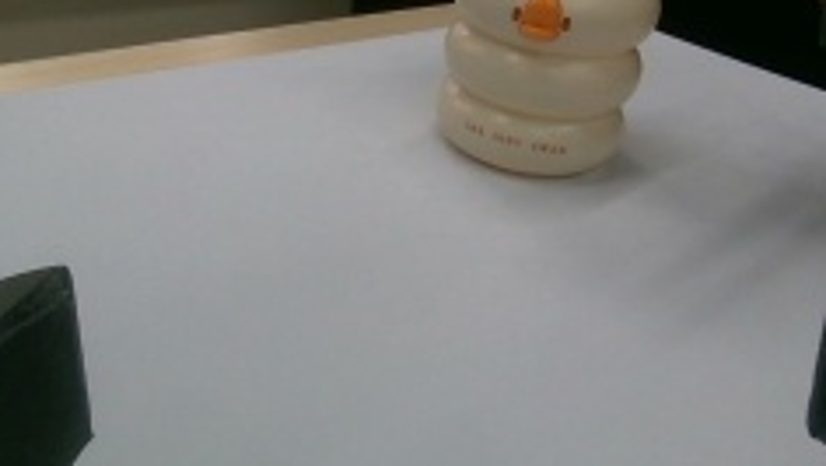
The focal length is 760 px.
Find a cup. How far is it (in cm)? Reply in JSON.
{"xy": [544, 40], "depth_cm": 34.5}
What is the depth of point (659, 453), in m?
0.238
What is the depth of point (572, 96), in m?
0.362
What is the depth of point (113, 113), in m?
0.404
